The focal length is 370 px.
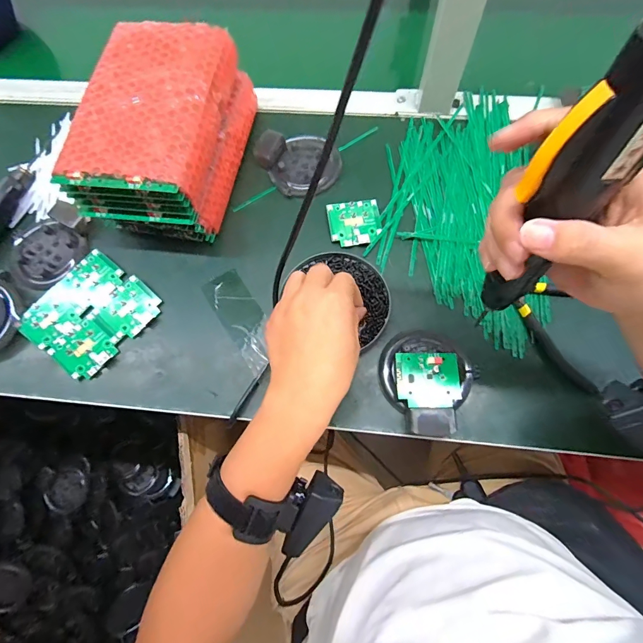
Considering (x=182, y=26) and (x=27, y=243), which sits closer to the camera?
(x=182, y=26)

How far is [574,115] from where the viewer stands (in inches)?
6.23

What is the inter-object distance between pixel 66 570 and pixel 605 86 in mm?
1049

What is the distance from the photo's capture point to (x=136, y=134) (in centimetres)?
34.6

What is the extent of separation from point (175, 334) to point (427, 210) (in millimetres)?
320

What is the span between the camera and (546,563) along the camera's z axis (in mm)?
323

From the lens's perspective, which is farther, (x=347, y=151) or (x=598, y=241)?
(x=347, y=151)

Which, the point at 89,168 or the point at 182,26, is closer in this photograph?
the point at 89,168

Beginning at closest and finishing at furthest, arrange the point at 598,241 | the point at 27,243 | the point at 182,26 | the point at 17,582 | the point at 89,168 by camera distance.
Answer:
the point at 598,241 < the point at 89,168 < the point at 182,26 < the point at 27,243 < the point at 17,582

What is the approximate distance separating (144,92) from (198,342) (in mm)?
252

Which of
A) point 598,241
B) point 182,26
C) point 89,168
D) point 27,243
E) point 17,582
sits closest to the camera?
point 598,241

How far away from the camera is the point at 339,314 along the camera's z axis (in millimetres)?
297

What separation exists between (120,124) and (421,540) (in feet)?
1.655

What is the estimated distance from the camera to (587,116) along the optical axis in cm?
15.4

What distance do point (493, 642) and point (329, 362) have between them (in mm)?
226

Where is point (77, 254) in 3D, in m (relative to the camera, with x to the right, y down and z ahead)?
(-0.291, -0.079, 0.437)

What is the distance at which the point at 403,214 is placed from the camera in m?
0.431

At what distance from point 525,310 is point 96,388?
45.5cm

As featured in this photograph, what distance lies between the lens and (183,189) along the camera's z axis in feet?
1.110

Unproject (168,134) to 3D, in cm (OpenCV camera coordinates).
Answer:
(-14.4, -17.6, 34.6)

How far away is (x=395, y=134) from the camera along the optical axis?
46.7cm

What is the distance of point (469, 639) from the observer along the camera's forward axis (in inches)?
10.47

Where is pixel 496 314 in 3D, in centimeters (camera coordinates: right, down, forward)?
(18.3, -0.8, 38.4)
